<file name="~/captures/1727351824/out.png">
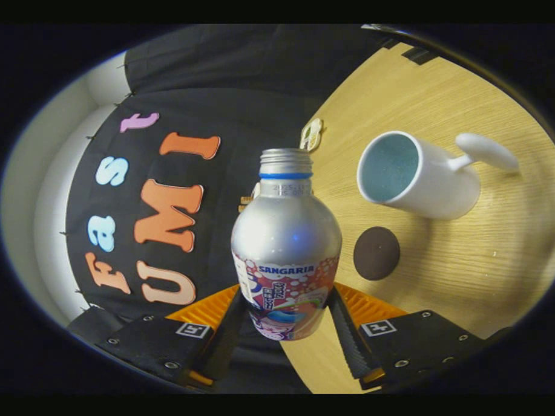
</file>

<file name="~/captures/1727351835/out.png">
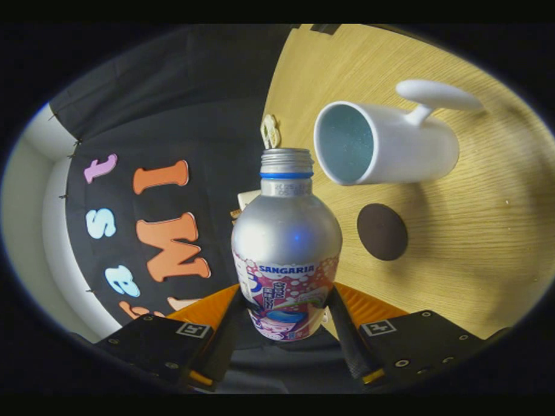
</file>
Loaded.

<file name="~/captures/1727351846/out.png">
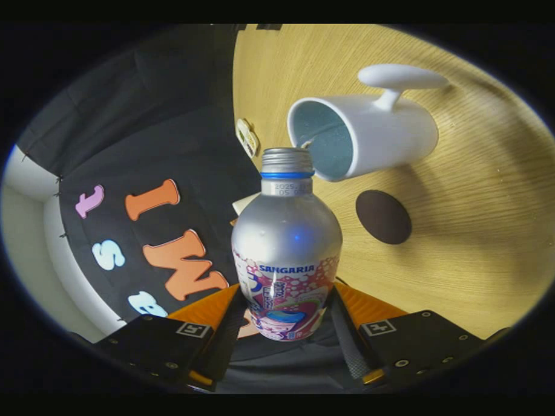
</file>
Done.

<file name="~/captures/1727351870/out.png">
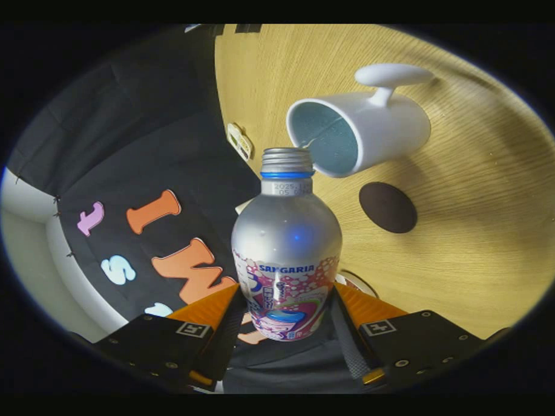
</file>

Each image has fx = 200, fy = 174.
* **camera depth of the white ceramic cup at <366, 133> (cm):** 9.6
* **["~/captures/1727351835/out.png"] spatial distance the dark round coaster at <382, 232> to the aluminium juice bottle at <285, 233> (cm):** 16.8
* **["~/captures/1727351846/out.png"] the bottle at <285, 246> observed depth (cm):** 8.7
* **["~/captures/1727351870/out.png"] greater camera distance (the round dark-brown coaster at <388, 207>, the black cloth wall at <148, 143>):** black cloth wall
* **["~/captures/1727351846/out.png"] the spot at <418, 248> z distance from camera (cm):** 17.3
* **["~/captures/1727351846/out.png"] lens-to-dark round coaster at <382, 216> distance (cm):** 21.3
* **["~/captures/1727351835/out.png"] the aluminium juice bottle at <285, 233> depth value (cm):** 8.8
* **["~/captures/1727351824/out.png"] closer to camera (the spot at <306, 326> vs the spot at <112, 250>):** spot at <306, 326>
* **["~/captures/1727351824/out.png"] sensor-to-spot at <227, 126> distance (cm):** 71.2
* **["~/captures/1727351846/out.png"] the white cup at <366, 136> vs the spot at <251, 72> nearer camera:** white cup at <366, 136>
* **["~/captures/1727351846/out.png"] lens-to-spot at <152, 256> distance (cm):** 65.7
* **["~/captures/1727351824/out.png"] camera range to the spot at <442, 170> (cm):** 9.1
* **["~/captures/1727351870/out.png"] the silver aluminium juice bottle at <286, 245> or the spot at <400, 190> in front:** silver aluminium juice bottle at <286, 245>
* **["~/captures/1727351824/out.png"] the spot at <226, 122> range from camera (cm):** 71.0
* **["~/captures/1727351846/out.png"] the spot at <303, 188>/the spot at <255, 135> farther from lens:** spot at <255, 135>
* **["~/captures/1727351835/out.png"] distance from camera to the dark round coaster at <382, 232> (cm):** 20.7
